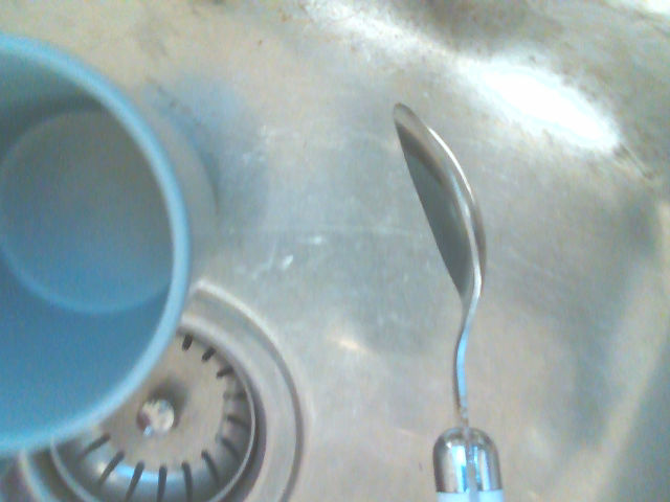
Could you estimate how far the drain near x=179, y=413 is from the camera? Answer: 10.0 inches.
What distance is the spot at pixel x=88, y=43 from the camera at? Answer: 8.5 inches.
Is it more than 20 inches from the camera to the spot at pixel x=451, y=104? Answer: No.
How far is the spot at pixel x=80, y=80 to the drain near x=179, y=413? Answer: 6.1 inches.
